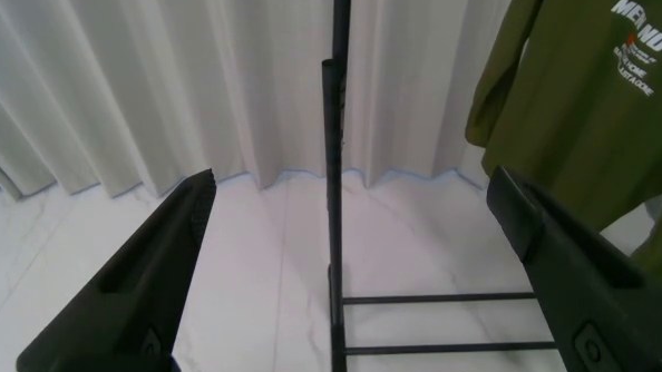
Input: Could you estimate how far the spot at pixel 496,276 is from the camera, in centimeters?
Output: approx. 108.1 centimeters
Input: Depth of the spot at pixel 3,363 from the viewer, in centimeters?
Output: approx. 86.4 centimeters
Input: What's the depth of the spot at pixel 476,228 in this frame, in centimeters?
Output: approx. 122.0 centimeters
Input: What's the distance from my viewpoint to the spot at pixel 264,240, in centimeters?
Output: approx. 118.6 centimeters
Input: From the camera, how far is the spot at pixel 48,283, in centimeters?
Output: approx. 103.5 centimeters
Input: Tell me how much more distant the spot at pixel 77,234 is than the spot at pixel 151,22. [centimeters]
Output: approx. 19.9 centimeters
Input: From the spot at pixel 264,240, how far is the spot at pixel 3,363, in centimeters?
Output: approx. 72.1 centimeters
